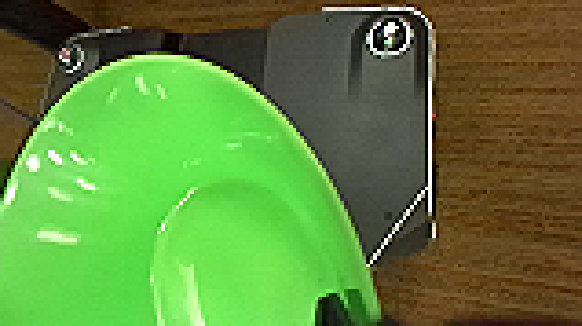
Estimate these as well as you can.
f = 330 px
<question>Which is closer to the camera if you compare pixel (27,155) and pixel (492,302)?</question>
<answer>Pixel (27,155)</answer>
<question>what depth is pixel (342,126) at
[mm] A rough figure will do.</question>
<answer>433 mm</answer>
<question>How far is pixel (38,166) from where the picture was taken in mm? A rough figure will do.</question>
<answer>164 mm</answer>
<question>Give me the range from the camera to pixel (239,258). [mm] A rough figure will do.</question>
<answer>163 mm</answer>
